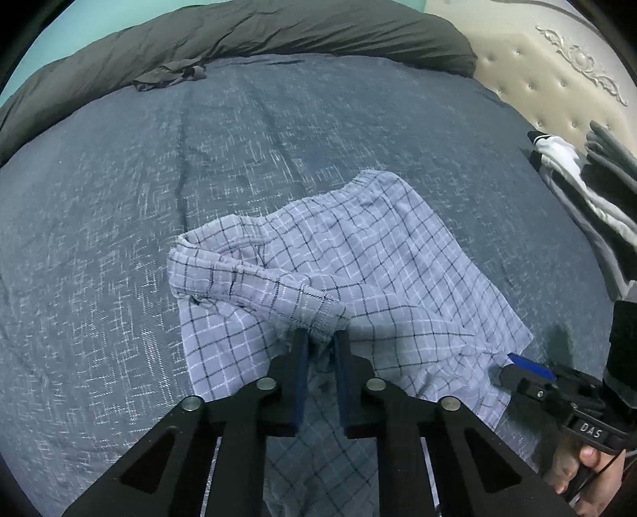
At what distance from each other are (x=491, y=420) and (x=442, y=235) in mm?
164

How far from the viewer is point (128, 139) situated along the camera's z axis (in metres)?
0.221

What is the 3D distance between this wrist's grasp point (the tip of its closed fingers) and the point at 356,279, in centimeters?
5.0

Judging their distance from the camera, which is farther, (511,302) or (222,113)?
(222,113)

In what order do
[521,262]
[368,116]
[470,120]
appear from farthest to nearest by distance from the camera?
[470,120]
[368,116]
[521,262]

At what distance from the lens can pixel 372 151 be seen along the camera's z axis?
9.85 inches

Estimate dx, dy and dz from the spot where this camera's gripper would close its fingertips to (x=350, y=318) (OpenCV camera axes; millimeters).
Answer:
(18, -8, 4)

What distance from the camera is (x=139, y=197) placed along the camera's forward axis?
0.586 ft

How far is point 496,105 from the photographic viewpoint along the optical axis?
0.478 m

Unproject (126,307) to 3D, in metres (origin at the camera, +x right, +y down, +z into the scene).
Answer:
(-0.136, 0.026, 0.133)

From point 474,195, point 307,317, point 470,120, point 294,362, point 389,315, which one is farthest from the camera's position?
point 470,120

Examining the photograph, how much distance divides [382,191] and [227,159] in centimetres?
15.2

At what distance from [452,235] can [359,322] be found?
0.425ft

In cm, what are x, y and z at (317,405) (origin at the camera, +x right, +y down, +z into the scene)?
(0.0, 7.7, 12.4)

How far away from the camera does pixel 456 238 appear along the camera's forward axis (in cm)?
20.7

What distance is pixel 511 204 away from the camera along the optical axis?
0.259 m

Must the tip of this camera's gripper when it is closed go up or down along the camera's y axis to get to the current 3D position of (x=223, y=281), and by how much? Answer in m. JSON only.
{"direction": "up", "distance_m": 0.029}

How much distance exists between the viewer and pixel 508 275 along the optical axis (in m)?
0.198

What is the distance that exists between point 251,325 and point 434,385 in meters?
0.123

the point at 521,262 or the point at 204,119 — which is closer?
the point at 521,262

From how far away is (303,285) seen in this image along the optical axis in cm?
13.1

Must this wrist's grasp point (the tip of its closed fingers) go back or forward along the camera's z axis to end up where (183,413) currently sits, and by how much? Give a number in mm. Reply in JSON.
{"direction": "back", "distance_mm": 71}

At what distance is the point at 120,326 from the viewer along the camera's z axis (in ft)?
0.414

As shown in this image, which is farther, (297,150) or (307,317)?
(297,150)

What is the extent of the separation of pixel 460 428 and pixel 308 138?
28.2cm

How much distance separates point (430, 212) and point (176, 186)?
231mm

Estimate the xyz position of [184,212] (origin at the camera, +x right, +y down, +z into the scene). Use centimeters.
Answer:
(-11.0, -4.7, 17.7)
